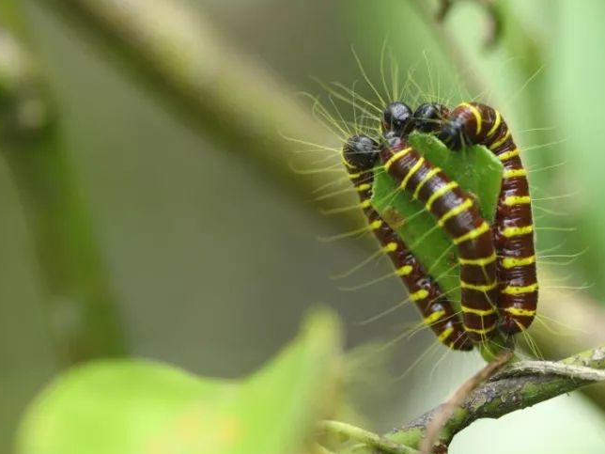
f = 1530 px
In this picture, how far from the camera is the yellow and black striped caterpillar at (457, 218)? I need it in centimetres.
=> 13.7 cm
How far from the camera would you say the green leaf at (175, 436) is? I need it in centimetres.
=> 11.2 cm
